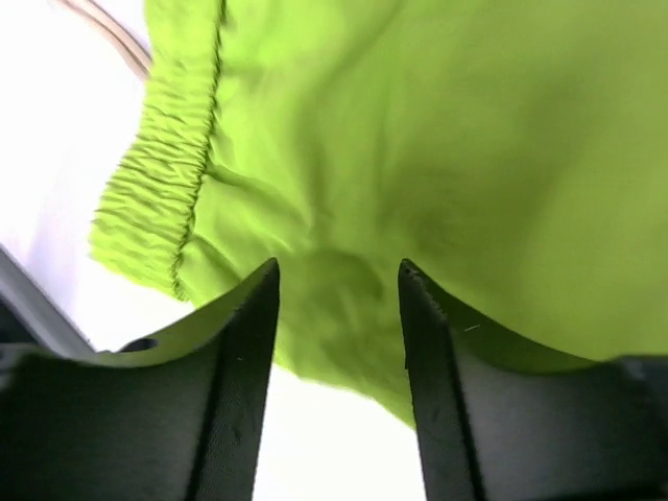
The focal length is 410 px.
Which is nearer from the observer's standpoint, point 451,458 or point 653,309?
point 451,458

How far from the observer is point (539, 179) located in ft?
0.49

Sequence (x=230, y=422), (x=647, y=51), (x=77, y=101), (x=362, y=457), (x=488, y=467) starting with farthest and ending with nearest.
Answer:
(x=77, y=101) > (x=362, y=457) > (x=647, y=51) > (x=230, y=422) > (x=488, y=467)

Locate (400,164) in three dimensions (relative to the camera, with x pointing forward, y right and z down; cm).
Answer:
(17.7, 2.7, -4.0)

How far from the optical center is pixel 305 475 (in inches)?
8.83

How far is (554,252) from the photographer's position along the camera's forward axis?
0.488ft

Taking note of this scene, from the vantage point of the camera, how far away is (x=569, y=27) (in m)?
0.14

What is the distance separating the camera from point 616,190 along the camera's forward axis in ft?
0.46

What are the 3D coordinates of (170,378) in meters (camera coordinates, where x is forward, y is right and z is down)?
(0.060, -0.025, 0.019)

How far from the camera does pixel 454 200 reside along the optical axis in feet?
0.55

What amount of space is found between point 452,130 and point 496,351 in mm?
118

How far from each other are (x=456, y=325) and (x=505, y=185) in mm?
92

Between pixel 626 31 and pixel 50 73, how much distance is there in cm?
38.3

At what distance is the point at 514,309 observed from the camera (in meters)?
0.16

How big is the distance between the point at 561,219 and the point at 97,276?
0.989ft

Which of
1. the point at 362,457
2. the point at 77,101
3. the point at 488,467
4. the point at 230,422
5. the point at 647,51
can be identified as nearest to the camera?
the point at 488,467

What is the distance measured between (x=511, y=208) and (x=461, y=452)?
0.11 m

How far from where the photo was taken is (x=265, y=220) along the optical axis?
21.2 cm

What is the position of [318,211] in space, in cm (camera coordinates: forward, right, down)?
(20.0, -1.0, -2.1)

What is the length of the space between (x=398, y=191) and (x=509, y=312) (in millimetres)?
69

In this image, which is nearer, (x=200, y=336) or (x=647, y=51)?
(x=200, y=336)

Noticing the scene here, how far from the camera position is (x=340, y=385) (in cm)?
21.1

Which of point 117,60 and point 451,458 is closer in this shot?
point 451,458
